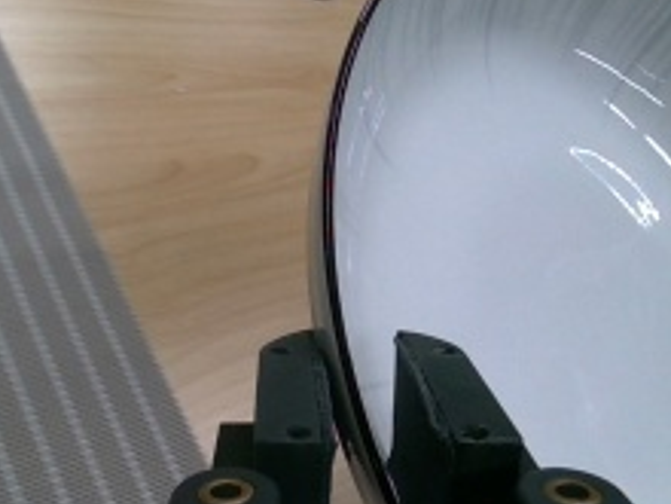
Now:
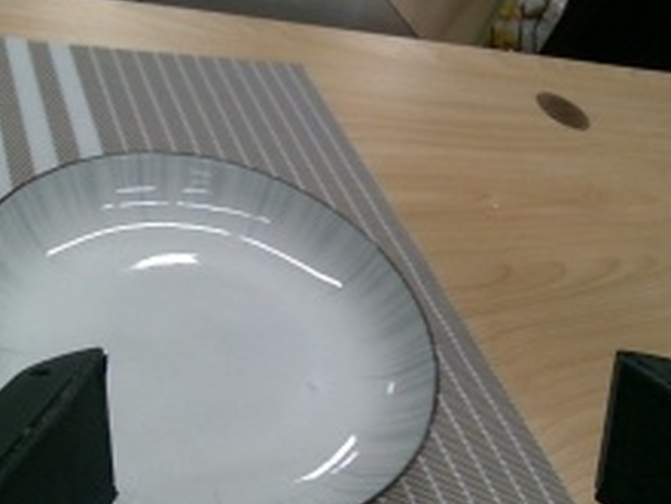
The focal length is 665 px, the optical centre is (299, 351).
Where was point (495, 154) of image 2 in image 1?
[197, 27]
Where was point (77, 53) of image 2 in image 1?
out of view
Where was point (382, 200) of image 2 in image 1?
[16, 85]
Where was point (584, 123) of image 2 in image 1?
out of view
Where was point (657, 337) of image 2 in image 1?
hidden
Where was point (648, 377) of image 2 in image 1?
on the gripper
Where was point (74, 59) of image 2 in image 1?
out of view
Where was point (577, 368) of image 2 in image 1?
[244, 279]
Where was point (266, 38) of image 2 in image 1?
out of view
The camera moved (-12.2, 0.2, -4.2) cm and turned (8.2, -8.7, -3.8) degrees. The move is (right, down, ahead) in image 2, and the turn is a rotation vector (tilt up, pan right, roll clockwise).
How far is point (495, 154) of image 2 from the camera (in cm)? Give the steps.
In image 1: (197, 27)
Lens distortion: small
With the camera's turn undone = (197, 27) rotated by (-8.2, 8.7, 3.8) degrees = (319, 138)
Disparity in x = 319 - 495 = -176 px
Pixels from centre = 319 - 299 = 20 px
Depth = (focal length * move right - pixels from centre * move ahead) / disparity = (665 * (-12.2) - 20 * (-4.2)) / (-176) = (-8113 - (-84)) / (-176) = -8029 / (-176) = 45.6 cm
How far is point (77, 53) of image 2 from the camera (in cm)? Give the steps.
In image 1: out of view, so can't triangulate
Estimated depth ~ 36.9 cm
